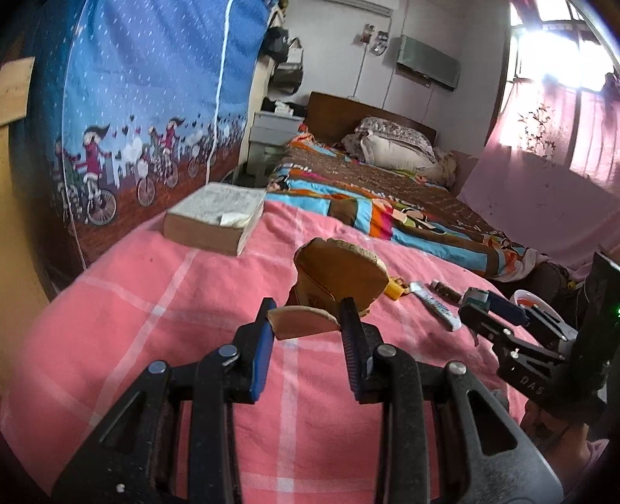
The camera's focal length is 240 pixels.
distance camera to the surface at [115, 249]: 188 millimeters
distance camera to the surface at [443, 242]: 645 millimeters
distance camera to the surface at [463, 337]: 191 millimeters
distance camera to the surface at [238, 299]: 182 millimeters
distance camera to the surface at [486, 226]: 1133 millimeters
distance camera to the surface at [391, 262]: 294 millimeters
